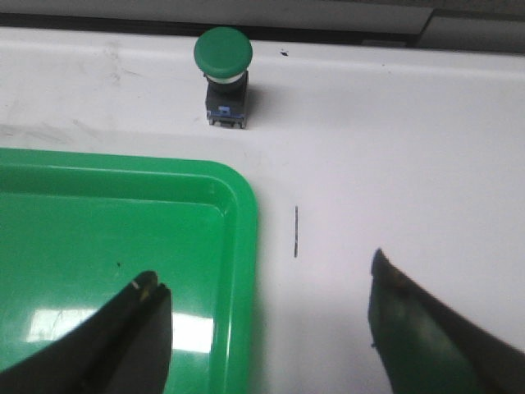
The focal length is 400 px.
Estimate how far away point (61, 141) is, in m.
0.318
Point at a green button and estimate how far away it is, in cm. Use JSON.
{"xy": [223, 52], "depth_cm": 26.4}
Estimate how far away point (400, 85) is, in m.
0.350
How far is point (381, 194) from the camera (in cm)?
31.5
